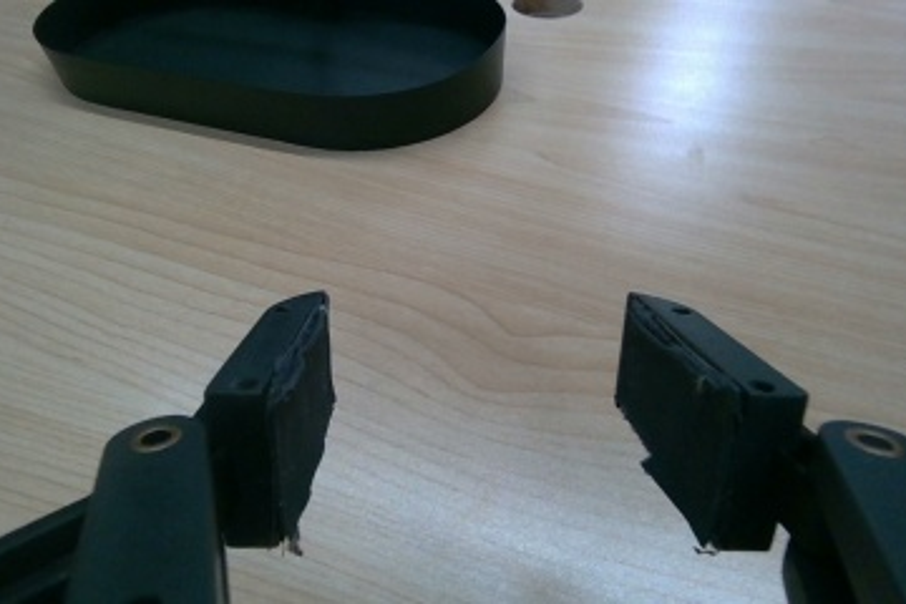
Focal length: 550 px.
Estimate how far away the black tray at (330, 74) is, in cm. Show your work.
Real size ~ 25.5 cm
Opposite edges: (59, 74), (499, 74)
Size in the image = 499 - 59 = 440 px
Distance = focal length * real size / size in the image = 550 * 25.5 / 440 = 31.9 cm
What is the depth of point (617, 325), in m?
0.197
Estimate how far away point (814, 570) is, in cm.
6.5
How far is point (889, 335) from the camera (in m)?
0.188
